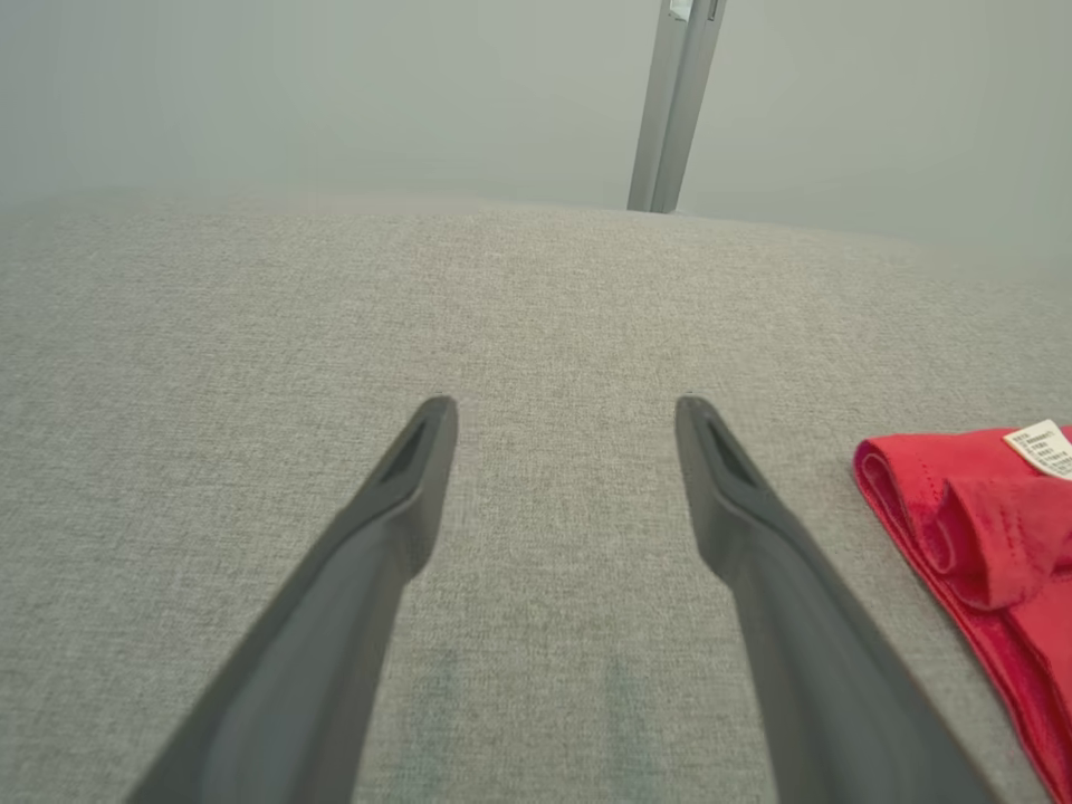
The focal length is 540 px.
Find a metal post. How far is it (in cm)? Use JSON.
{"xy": [672, 106], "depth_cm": 66.4}
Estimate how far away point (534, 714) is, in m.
0.142
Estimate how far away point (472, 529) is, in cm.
17.9
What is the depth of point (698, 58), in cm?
63.2
